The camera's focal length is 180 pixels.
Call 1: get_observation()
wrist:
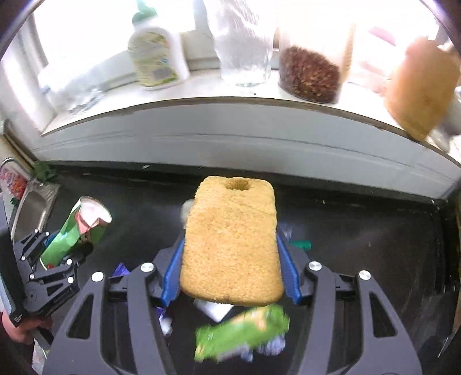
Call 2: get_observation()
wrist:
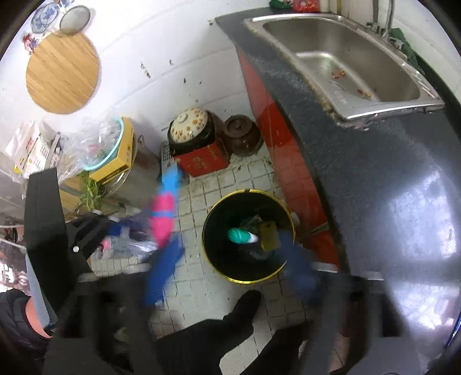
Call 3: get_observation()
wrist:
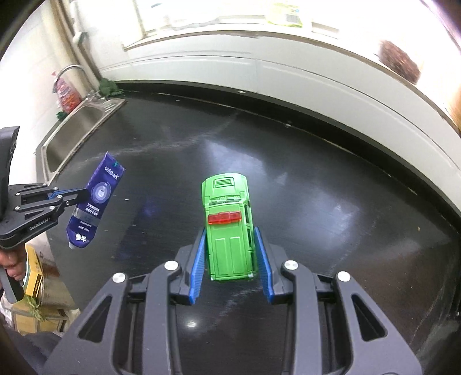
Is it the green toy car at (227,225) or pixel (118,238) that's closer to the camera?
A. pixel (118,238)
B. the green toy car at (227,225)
B.

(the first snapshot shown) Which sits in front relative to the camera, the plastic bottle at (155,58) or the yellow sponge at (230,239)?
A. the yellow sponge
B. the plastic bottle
A.

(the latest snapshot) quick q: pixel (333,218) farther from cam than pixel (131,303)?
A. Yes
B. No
A.

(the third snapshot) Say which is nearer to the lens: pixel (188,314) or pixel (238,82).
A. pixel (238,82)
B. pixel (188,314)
B.

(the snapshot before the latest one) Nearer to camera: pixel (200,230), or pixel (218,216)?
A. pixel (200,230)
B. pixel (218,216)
B.

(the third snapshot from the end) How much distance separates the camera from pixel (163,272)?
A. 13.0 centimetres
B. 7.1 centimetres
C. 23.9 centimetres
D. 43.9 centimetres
B.

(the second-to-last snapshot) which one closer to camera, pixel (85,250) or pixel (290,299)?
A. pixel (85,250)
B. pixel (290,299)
A.

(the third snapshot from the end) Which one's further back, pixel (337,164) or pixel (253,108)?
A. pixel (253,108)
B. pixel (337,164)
B.

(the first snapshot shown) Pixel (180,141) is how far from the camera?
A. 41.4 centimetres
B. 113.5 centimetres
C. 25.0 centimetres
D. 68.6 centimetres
C.

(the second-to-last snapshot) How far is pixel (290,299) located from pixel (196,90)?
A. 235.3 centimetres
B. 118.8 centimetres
B.

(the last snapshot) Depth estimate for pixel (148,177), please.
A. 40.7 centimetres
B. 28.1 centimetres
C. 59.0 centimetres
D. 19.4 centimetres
B.

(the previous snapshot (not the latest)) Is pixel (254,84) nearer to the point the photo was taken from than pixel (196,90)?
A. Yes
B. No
A.

